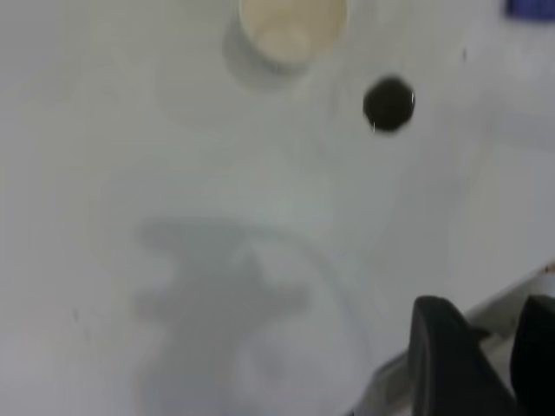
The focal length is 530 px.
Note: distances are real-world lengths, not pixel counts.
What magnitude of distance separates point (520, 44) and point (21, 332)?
0.585 m

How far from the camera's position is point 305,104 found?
1.795 feet

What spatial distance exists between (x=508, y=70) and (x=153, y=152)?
14.93 inches

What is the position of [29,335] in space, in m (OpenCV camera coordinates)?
(-0.244, 0.117, 0.517)

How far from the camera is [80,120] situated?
0.527 metres

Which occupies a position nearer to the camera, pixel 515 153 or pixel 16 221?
pixel 16 221

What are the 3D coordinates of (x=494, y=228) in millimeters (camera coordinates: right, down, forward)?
(221, 15, 561)

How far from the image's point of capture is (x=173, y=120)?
53.5cm

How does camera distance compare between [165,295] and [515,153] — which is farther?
[515,153]

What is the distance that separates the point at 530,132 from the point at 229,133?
31.7 centimetres

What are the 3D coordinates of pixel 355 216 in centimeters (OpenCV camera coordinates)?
(7.5, 0.2, 54.8)

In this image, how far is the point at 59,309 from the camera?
0.520m

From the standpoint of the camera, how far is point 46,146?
1.718 ft

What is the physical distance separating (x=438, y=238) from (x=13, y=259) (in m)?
0.424

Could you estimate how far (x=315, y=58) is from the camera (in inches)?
20.81

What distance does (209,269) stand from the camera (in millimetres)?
534

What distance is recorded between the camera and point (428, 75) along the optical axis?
559mm

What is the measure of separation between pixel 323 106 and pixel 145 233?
22.3 centimetres

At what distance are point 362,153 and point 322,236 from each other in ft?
0.312

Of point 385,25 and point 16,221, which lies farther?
point 385,25

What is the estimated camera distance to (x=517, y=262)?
1.843 ft
